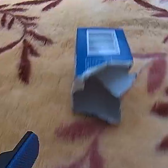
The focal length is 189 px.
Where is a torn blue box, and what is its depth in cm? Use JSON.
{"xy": [101, 77], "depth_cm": 15.7}
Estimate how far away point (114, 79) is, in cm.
15.8
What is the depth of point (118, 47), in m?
0.17
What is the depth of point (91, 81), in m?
0.16
